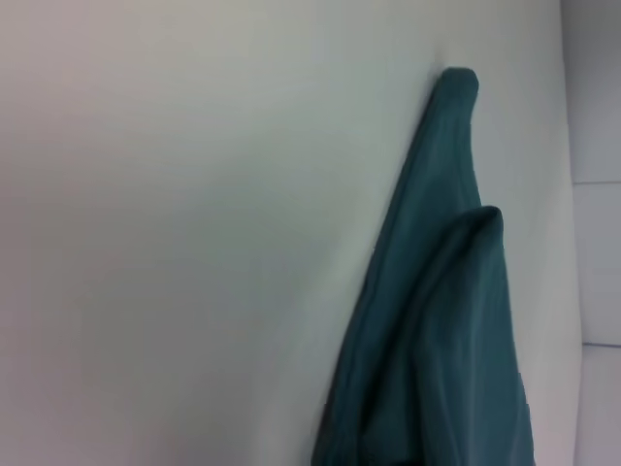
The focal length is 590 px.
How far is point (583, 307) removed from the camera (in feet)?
3.545

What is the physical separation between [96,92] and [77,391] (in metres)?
0.050

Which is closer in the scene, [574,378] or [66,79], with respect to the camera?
[66,79]

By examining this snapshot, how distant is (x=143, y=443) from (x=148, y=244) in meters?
0.037

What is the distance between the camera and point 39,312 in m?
0.091

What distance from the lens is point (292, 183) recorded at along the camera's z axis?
16.1 centimetres

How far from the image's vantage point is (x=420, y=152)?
0.823ft

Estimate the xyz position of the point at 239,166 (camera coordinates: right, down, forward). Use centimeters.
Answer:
(-1.5, -1.7, 13.8)

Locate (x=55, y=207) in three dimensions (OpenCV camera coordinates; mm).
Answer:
(-39, -5, 93)

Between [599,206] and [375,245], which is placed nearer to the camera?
[375,245]

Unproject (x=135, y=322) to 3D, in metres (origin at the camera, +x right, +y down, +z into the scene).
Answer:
(-0.031, 0.016, 0.109)

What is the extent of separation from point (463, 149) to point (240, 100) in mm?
186

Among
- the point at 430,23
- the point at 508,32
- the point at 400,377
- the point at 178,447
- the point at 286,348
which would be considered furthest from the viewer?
the point at 508,32

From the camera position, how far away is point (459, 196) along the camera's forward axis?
29.8 cm

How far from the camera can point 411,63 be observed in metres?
0.253

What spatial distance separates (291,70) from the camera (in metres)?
0.160

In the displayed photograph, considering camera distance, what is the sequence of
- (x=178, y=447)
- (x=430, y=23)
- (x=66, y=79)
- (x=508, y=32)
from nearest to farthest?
1. (x=66, y=79)
2. (x=178, y=447)
3. (x=430, y=23)
4. (x=508, y=32)

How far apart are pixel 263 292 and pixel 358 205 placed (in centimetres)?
6.6

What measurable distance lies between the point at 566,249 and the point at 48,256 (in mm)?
880

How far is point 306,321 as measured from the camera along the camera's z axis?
0.549ft

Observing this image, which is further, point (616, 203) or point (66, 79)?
point (616, 203)

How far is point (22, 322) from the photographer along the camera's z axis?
89 millimetres

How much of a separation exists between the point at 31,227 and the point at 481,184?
1.079ft
